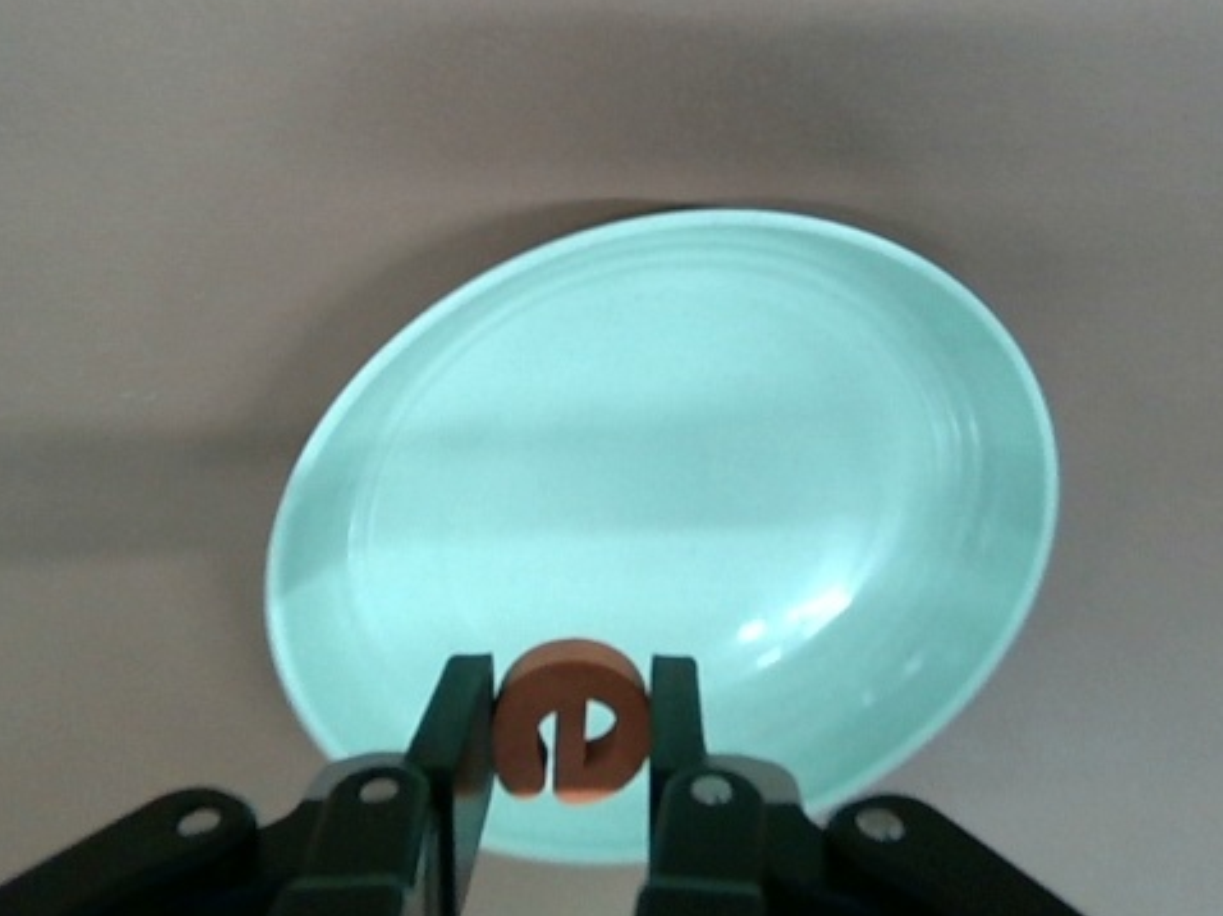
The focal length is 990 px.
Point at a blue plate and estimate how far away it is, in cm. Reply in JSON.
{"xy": [740, 441], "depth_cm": 25.4}
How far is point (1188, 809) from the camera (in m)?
0.368
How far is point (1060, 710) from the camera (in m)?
0.330
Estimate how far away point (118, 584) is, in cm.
24.8
